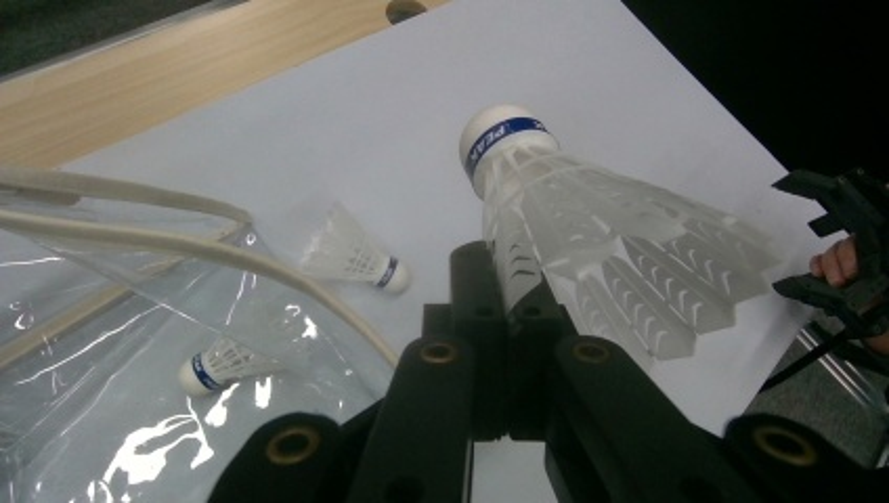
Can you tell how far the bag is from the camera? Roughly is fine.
0.32 m
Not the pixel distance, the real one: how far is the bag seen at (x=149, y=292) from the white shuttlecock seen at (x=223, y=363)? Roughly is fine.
0.09 m
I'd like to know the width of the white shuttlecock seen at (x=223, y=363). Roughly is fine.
0.03 m
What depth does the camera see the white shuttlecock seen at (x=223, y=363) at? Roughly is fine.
0.29 m
